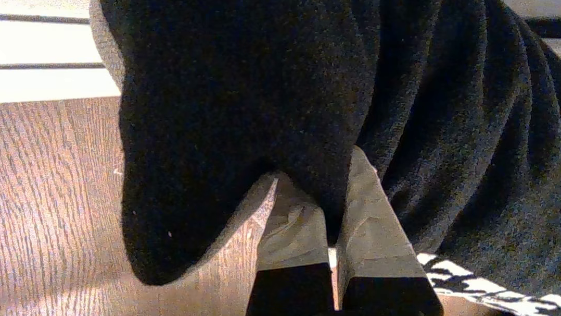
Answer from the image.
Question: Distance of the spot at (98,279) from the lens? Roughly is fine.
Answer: Approx. 20 in.

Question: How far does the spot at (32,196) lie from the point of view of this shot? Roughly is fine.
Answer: Approx. 17 in.

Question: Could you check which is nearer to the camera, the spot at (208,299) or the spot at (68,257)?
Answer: The spot at (68,257).

